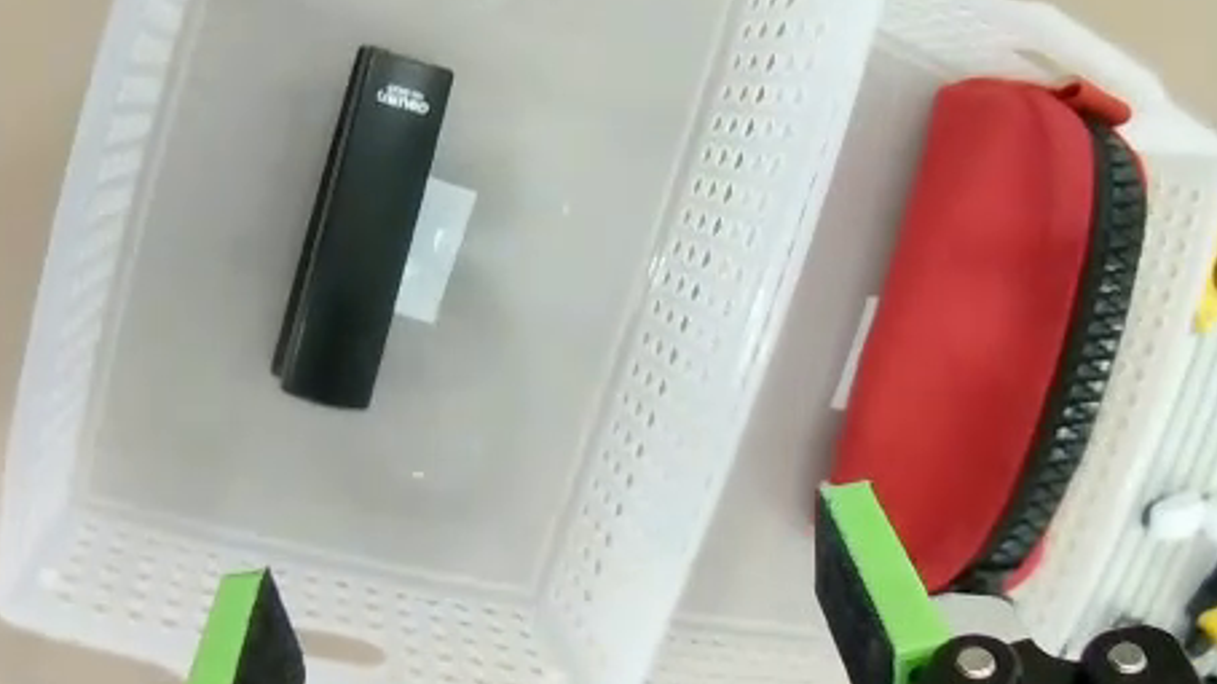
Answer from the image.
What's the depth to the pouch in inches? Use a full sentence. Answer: As far as I can tell, the pouch is 13 inches from the camera.
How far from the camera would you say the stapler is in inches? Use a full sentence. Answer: From the viewpoint of this photo, the stapler is 11 inches away.
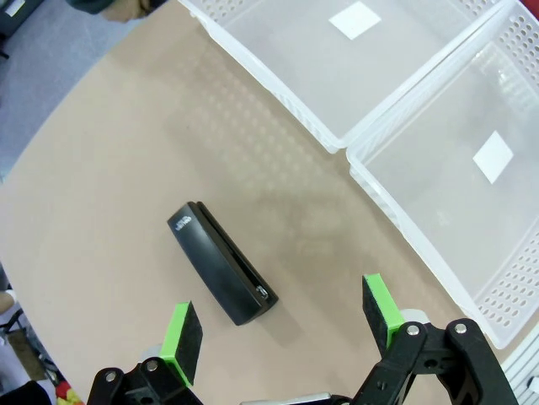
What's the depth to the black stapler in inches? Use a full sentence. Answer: As far as I can tell, the black stapler is 9 inches from the camera.
